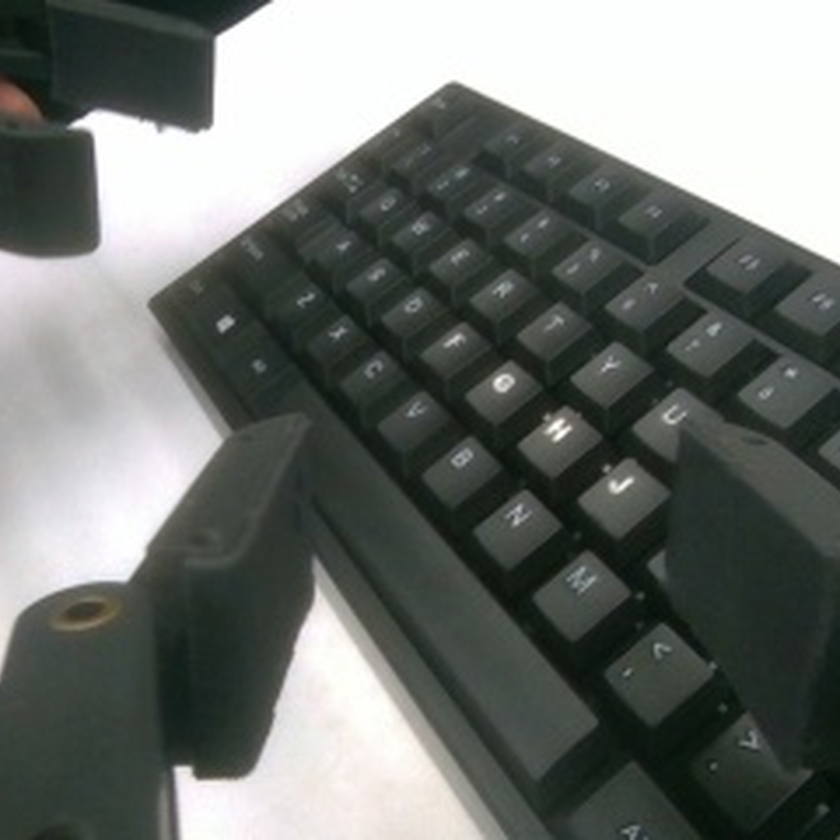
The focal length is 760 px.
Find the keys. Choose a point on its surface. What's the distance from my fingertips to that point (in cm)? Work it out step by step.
Where the fingertips would meet: at (482, 464), depth ≈ 11.2 cm
Keys: at (558, 421), depth ≈ 16.1 cm
Forward = object depth - fingertip depth = 16.1 - 11.2 = 4.9 cm
Right of the fingertips ≈ 2.0 cm
Down from the fingertips ≈ -0.6 cm
Straight-line distance = √(forward² + right² + down²) = √(4.9² + 2.0² + (-0.6)²) = 5.3 cm
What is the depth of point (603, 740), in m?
0.124
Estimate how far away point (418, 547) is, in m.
0.156
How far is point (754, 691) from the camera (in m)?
0.079
